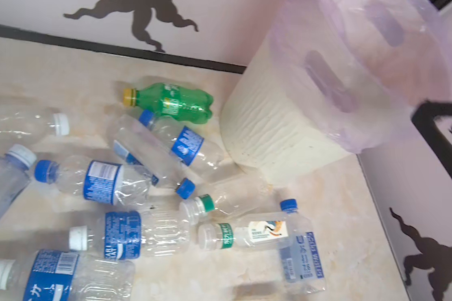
Give me a length estimate for the green bottle. Answer: The object referred to as the green bottle is roughly 153 millimeters long.
Tell me how far it is between the white cap at (0, 268) and the green bottle at (173, 100). Answer: A string stretched from the white cap at (0, 268) to the green bottle at (173, 100) would measure 326 millimeters.
Does the green bottle or the white cap at (0, 268) sit farther from the camera? Answer: Of the green bottle and the white cap at (0, 268), the camera is farther from the green bottle.
